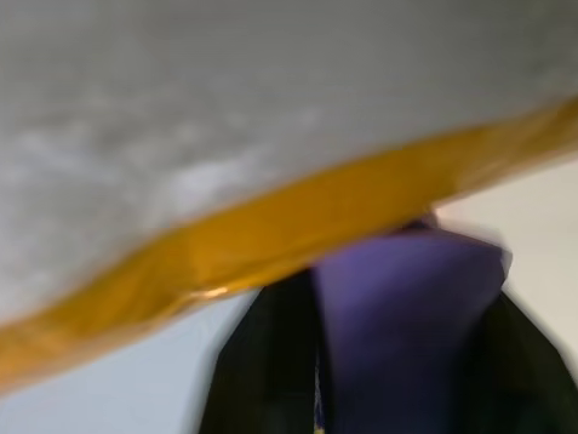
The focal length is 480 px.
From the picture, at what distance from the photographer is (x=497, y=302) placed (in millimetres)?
71

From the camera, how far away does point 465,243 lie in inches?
2.57

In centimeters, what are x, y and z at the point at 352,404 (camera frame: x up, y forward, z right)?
(-2.8, 7.2, 0.9)

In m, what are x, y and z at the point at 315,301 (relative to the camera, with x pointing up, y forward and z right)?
(-0.012, 0.068, 0.004)

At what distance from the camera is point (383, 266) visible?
2.56 inches

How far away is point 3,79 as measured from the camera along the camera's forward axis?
126 mm

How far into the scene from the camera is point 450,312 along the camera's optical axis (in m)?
0.068

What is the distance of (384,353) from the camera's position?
0.069 m

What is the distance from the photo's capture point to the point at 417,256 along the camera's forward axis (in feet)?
0.212

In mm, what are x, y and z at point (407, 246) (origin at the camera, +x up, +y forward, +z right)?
(-4, 64, 16)

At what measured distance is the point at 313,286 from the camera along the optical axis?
6.9cm

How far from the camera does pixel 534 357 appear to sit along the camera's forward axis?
0.064 meters

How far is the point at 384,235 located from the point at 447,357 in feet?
0.071
